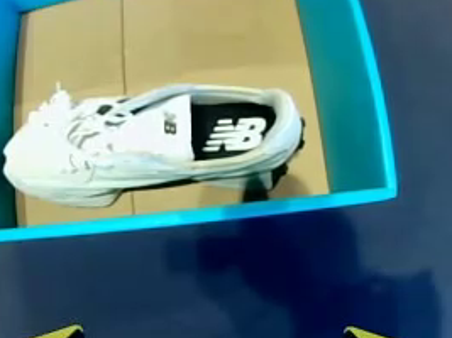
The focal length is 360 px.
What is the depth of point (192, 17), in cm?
37.5
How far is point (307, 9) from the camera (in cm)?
34.3
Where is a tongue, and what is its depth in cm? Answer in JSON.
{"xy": [159, 130], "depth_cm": 26.9}
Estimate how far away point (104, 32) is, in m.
0.375
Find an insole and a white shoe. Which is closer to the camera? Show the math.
Insole: at (227, 130), depth: about 32.7 cm
White shoe: at (80, 152), depth: about 28.5 cm
Compare the depths: 28.5 < 32.7
Closer: white shoe
